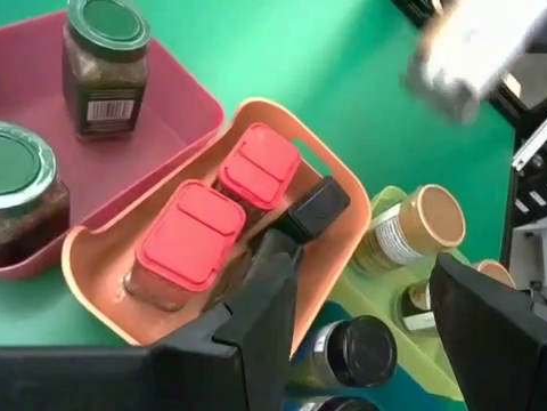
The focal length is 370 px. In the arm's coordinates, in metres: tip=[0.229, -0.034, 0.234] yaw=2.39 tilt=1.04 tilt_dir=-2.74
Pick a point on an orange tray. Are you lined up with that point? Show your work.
Orange tray: at (98, 252)
Spot straight below the gripper: (169, 369)
Offset right in the image ~ -0.067 m
Offset up in the image ~ 0.062 m
Image right, in the arm's axes = (cos(yaw), sin(yaw)) = (cos(2.39), sin(2.39)) = (-0.731, 0.683)
Image up, in the arm's axes = (-sin(yaw), cos(yaw)) = (-0.683, -0.731)
Move = offset right * image right + offset up * image up = -0.067 * (-0.731, 0.683) + 0.062 * (-0.683, -0.731) = (0.007, -0.091) m
Goal = tip + move = (0.229, -0.034) + (0.007, -0.091) = (0.236, -0.125) m
Length of the move = sqrt(0.007**2 + (-0.091)**2) = 0.091 m
Lined up (within 0.02 m)? 0.091 >= 0.02, so no
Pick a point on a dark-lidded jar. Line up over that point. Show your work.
Dark-lidded jar: at (14, 194)
Spot straight below the gripper: (169, 369)
Offset right in the image ~ -0.107 m
Offset up in the image ~ 0.050 m
Image right, in the arm's axes = (cos(yaw), sin(yaw)) = (cos(2.39), sin(2.39)) = (-0.731, 0.683)
Image up, in the arm's axes = (-sin(yaw), cos(yaw)) = (-0.683, -0.731)
Move = offset right * image right + offset up * image up = -0.107 * (-0.731, 0.683) + 0.050 * (-0.683, -0.731) = (0.044, -0.110) m
Goal = tip + move = (0.229, -0.034) + (0.044, -0.110) = (0.273, -0.144) m
Length of the move = sqrt(0.044**2 + (-0.110)**2) = 0.118 m
Lined up already (within 0.02 m)? 0.118 >= 0.02, so no
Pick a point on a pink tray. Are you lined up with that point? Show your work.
Pink tray: at (11, 55)
Spot straight below the gripper: (169, 369)
Offset right in the image ~ -0.155 m
Offset up in the image ~ 0.173 m
Image right, in the arm's axes = (cos(yaw), sin(yaw)) = (cos(2.39), sin(2.39)) = (-0.731, 0.683)
Image up, in the arm's axes = (-sin(yaw), cos(yaw)) = (-0.683, -0.731)
Move = offset right * image right + offset up * image up = -0.155 * (-0.731, 0.683) + 0.173 * (-0.683, -0.731) = (-0.005, -0.232) m
Goal = tip + move = (0.229, -0.034) + (-0.005, -0.232) = (0.224, -0.266) m
Length of the move = sqrt((-0.005)**2 + (-0.232)**2) = 0.232 m
Lined up (within 0.02 m)? 0.232 >= 0.02, so no
